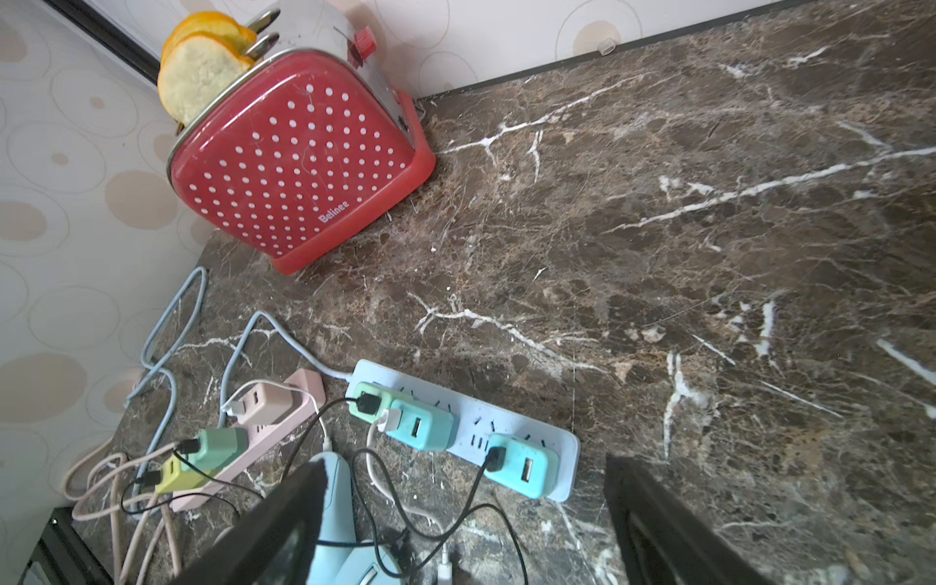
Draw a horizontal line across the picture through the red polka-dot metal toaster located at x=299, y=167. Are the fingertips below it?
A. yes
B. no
A. yes
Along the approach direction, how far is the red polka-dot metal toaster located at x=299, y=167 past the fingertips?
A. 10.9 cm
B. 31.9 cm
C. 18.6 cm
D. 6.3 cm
B. 31.9 cm
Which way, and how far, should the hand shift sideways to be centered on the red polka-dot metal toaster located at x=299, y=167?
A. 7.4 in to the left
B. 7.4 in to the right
A. 7.4 in to the left
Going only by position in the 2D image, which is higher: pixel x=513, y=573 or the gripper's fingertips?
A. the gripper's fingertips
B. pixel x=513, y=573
A. the gripper's fingertips
